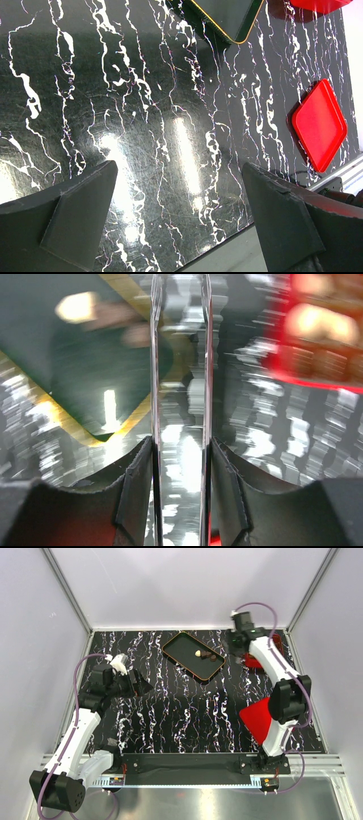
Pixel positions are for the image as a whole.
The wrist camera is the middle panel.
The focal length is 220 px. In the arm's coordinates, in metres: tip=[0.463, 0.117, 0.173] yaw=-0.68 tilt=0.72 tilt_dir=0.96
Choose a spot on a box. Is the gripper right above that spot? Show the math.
Box: at (323, 342)
Spot straight below the gripper: (189, 408)
Error right in the image ≈ 0.169 m
Error up in the image ≈ 0.085 m
Image right, in the arm's axes = (cos(yaw), sin(yaw)) = (cos(-0.68), sin(-0.68)) = (0.778, -0.629)
Image up, in the arm's axes = (-sin(yaw), cos(yaw)) = (0.629, 0.778)
Move = error right × image right + error up × image up = 0.169 × (0.778, -0.629) + 0.085 × (0.629, 0.778) = (0.185, -0.040) m
Target = tip + move = (0.463, 0.117) + (0.185, -0.040) = (0.648, 0.077) m
Length of the move = √(0.185² + (-0.040)²) = 0.189 m
Lined up (within 0.02 m)? 0.189 ≥ 0.02, so no
